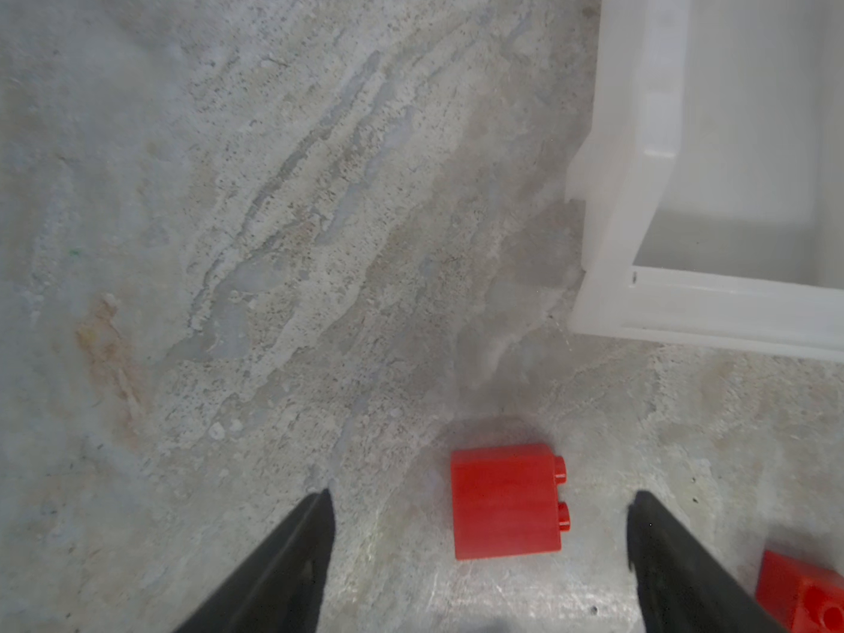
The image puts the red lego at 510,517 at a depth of 14.5 cm.
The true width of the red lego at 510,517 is 3.8 cm.
